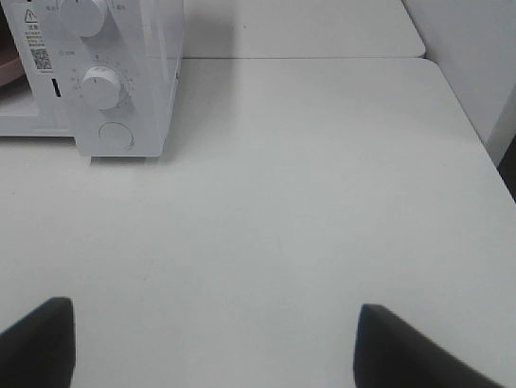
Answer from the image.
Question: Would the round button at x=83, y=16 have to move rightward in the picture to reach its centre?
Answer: yes

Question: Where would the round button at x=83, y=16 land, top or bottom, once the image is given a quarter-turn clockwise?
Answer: top

